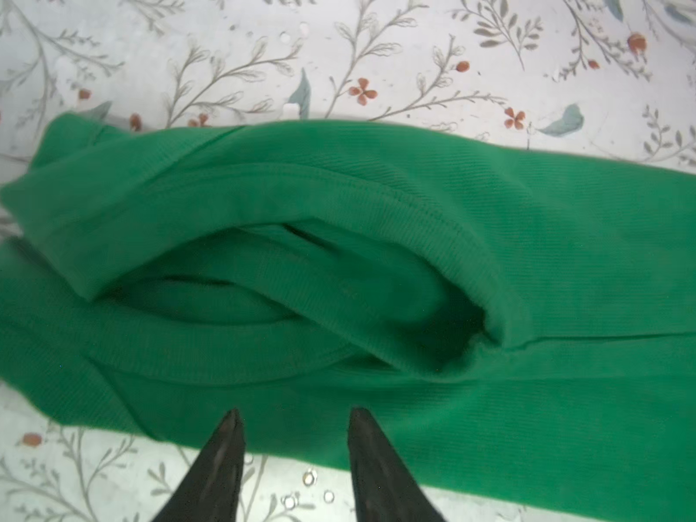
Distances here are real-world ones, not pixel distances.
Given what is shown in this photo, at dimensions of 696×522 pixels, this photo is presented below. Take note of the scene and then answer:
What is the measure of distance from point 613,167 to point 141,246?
0.748 feet

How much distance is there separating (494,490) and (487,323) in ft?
0.237

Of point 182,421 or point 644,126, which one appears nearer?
point 182,421

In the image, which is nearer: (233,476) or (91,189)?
(233,476)

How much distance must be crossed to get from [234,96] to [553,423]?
0.698 feet

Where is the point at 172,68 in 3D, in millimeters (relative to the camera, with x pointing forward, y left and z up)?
(140, 92, 95)

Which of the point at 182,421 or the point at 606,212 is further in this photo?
the point at 606,212

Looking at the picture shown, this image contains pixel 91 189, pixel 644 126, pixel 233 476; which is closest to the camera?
pixel 233 476

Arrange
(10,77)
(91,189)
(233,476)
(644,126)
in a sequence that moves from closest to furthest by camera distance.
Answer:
1. (233,476)
2. (91,189)
3. (10,77)
4. (644,126)

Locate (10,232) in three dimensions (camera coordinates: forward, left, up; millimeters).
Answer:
(117, 163, 13)

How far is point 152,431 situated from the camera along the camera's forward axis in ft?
0.353

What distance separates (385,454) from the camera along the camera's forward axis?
73mm

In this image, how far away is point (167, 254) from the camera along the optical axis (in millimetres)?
117

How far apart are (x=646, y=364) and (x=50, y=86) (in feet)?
1.025

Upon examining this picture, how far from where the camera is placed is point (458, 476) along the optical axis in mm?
137

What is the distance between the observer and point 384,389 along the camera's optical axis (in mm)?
135

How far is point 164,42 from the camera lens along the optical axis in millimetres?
141

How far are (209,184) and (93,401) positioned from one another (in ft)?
0.301

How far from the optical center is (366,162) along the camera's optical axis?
0.118 meters

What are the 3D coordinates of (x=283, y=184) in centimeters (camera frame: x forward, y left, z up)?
(11.2, 2.6, 2.8)

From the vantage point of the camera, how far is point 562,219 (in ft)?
0.487

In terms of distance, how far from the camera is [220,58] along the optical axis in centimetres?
14.6

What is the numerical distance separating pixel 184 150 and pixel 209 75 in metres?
0.063
